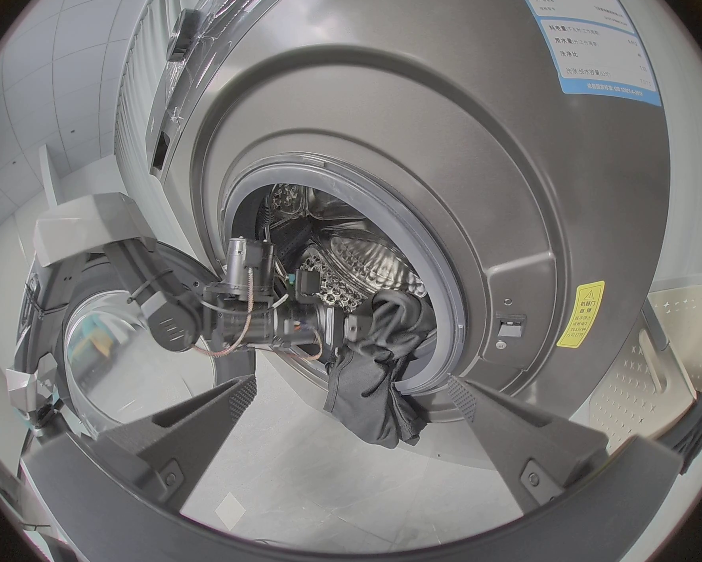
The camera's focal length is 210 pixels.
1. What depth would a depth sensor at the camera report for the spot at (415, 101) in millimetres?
79 mm
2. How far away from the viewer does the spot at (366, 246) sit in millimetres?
536 mm
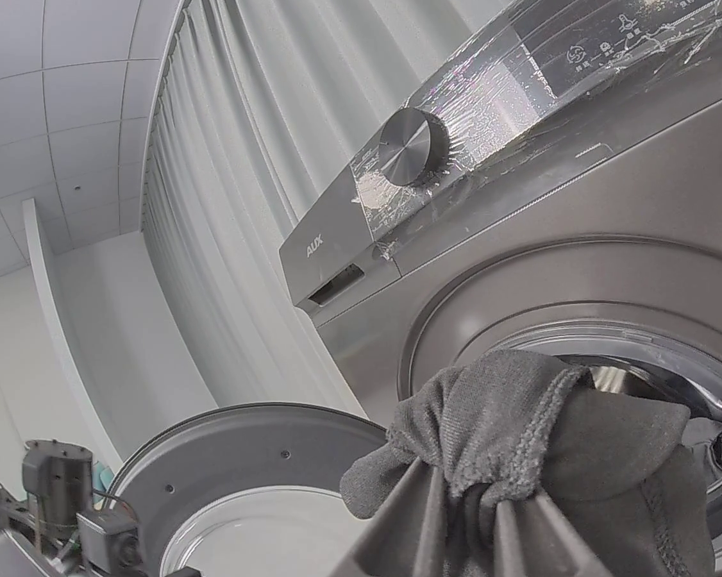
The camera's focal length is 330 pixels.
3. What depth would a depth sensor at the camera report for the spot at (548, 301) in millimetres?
218 mm
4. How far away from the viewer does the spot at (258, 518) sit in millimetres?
327 mm
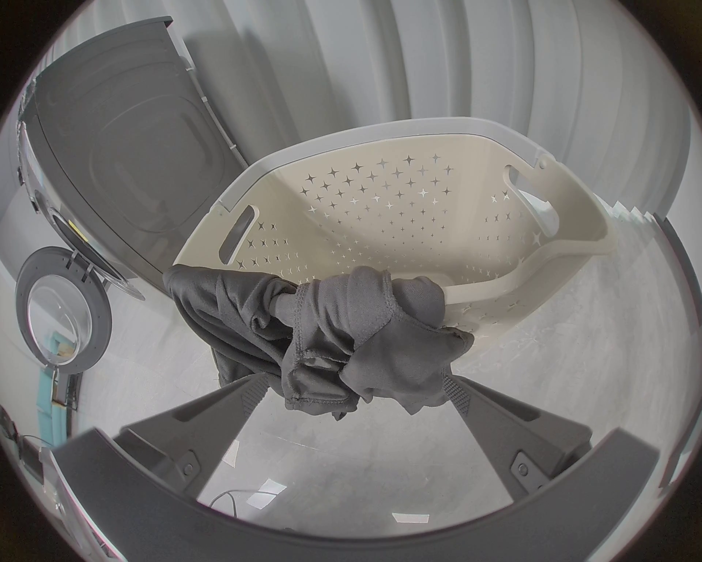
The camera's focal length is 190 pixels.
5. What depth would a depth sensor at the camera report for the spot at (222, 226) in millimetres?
216 mm
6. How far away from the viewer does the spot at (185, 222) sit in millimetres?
306 mm
